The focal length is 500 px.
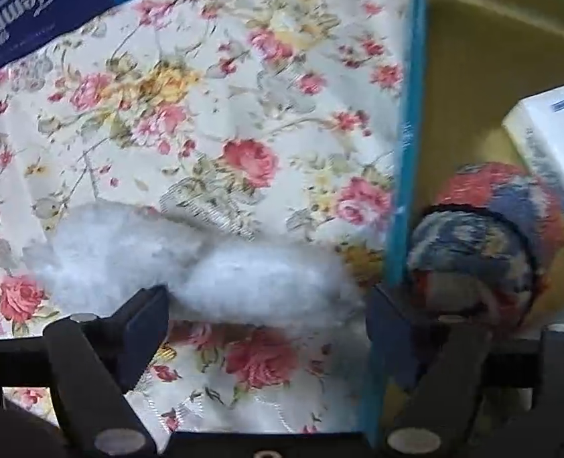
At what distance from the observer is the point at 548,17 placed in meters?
0.248

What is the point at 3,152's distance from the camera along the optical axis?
0.744 feet

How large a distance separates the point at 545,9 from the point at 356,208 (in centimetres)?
17.3

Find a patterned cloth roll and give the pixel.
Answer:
(472, 251)

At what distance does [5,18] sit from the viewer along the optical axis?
0.226 m

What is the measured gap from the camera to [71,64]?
25.2 centimetres

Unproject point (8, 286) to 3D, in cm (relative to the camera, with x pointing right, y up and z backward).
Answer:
(-12.2, -2.8, -20.0)

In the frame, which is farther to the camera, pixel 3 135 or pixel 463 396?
pixel 3 135

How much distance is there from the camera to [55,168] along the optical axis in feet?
0.735

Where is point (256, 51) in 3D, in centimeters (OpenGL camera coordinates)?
(-1.3, 9.3, -25.0)

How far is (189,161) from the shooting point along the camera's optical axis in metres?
0.226

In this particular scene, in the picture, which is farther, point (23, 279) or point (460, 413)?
point (23, 279)

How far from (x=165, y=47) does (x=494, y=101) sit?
0.178 meters

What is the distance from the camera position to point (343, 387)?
0.185 metres

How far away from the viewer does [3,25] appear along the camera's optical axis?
23.0 cm

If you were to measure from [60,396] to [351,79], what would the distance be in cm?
21.1

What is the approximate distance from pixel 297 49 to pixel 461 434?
22.0cm

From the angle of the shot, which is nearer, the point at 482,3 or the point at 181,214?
the point at 181,214

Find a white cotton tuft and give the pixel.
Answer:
(199,270)
